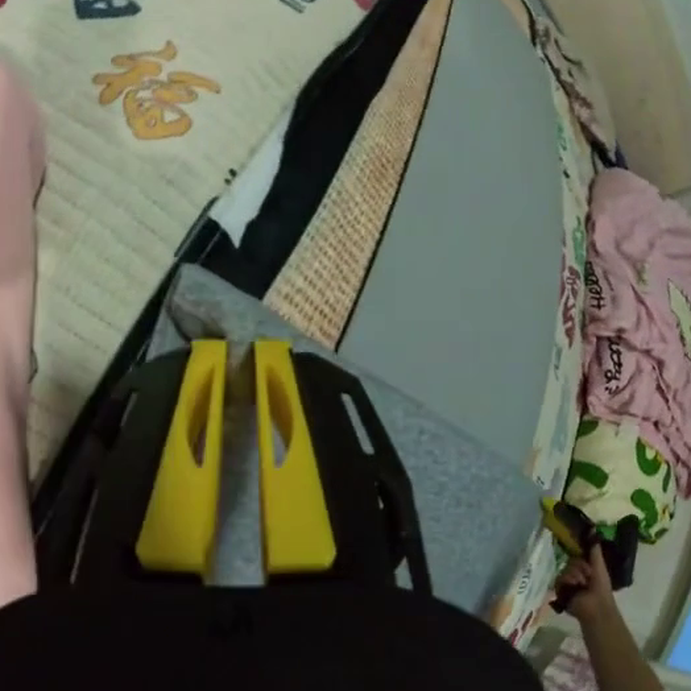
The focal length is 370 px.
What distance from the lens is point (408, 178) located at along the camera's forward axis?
1.172 feet

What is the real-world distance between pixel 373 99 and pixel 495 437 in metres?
0.444

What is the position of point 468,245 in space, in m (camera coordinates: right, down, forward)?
(0.150, -0.114, 0.430)

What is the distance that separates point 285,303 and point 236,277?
4.1 centimetres

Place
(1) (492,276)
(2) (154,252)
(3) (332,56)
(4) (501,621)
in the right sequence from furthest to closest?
1. (4) (501,621)
2. (1) (492,276)
3. (3) (332,56)
4. (2) (154,252)

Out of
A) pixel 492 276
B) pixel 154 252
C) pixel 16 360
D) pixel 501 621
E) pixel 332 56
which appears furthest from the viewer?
pixel 501 621

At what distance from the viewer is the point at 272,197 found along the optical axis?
258 mm

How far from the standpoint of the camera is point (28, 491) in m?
0.147

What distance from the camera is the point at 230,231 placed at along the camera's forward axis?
237 mm

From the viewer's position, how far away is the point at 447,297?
0.392 metres

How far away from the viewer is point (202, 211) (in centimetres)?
22.6

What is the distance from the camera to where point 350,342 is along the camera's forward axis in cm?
29.7

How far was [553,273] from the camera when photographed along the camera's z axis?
0.730 metres

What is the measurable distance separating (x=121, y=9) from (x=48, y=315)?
9.82 inches

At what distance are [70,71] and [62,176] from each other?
0.276 feet

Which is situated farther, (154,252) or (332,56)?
(332,56)

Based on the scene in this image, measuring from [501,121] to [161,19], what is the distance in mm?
590

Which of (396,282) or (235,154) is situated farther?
(396,282)

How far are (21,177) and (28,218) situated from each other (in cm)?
2.4

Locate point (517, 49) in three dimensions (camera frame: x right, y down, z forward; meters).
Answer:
(0.552, -0.804, 0.814)

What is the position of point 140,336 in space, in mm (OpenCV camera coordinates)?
(-124, -5, 202)

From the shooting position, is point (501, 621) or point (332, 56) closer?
point (332, 56)

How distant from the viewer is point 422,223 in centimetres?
36.6
